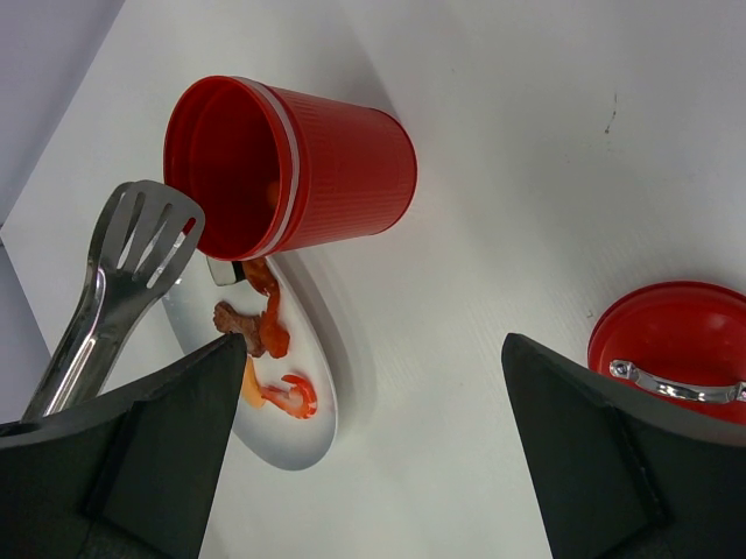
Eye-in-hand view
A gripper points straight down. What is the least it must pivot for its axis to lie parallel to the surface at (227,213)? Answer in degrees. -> 4°
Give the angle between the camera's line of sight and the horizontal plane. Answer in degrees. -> 55°
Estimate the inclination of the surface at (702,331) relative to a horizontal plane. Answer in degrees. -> 9°
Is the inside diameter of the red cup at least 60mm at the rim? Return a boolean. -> true
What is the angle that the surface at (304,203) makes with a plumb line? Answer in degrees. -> 3°
